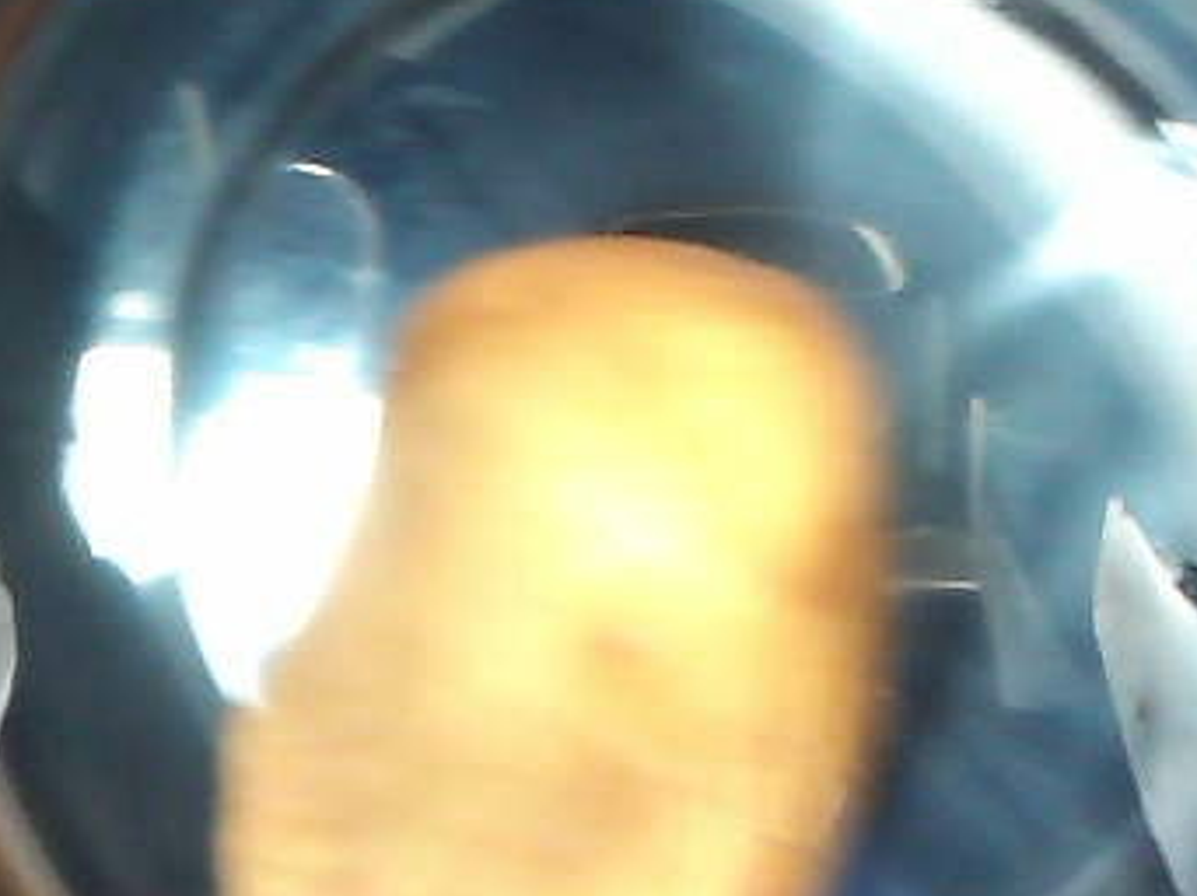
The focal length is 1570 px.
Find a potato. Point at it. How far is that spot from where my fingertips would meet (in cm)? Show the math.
Where the fingertips would meet: at (565, 586), depth ~ 13.4 cm
Potato: at (551, 761), depth ~ 12.3 cm
Ahead = object depth - fingertip depth = 12.3 - 13.4 = -1.1 cm
Right of the fingertips ~ -0.1 cm
Down from the fingertips ~ 1.2 cm
Total distance = sqrt(ahead**2 + right**2 + down**2) = sqrt((-1.1)**2 + (-0.1)**2 + 1.2**2) = 1.6 cm
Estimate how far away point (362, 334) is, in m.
0.204
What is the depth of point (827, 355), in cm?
12.8
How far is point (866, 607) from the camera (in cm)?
12.8
